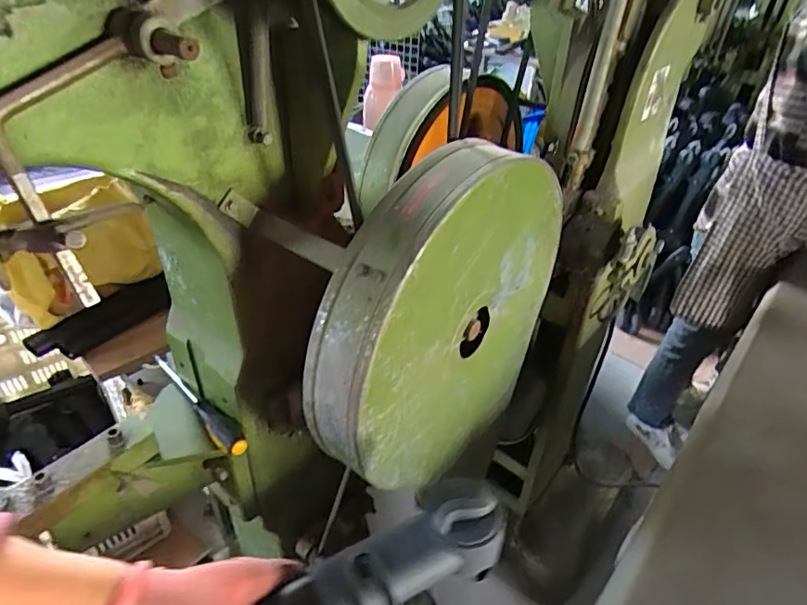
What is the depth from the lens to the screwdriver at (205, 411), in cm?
71.7
